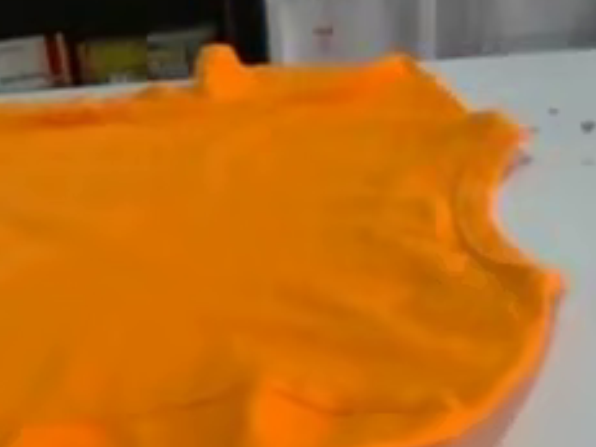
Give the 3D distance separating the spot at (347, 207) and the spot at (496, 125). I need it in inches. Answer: 4.6 inches
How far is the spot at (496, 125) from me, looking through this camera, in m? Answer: 0.503 metres
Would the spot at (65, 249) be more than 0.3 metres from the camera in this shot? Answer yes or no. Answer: yes
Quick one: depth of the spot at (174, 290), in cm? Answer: 38.2 centimetres
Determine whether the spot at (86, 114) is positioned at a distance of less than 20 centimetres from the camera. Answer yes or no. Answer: no
